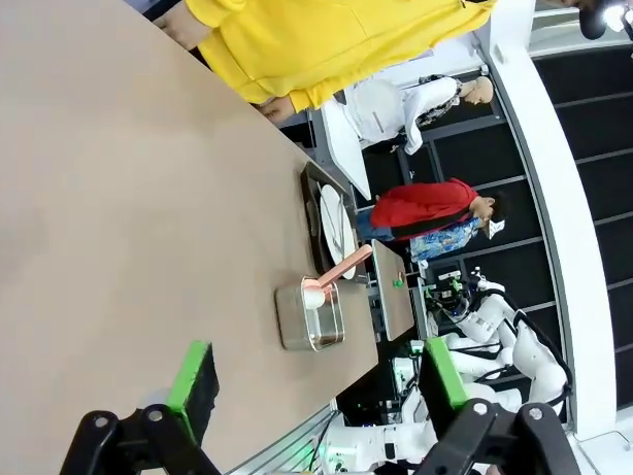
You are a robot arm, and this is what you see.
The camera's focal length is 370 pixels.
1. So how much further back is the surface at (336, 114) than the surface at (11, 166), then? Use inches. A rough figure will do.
~52 inches.
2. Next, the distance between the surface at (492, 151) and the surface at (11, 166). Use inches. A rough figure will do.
~198 inches.
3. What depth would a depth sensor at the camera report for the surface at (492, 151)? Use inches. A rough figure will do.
~175 inches.
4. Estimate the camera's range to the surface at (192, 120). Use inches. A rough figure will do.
~19 inches.
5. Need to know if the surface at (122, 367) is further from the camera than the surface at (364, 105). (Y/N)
N.
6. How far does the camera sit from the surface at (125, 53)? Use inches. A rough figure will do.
~15 inches.
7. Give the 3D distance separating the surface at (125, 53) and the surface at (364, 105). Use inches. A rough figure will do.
~60 inches.
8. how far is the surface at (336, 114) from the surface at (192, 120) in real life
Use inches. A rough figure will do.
~45 inches.
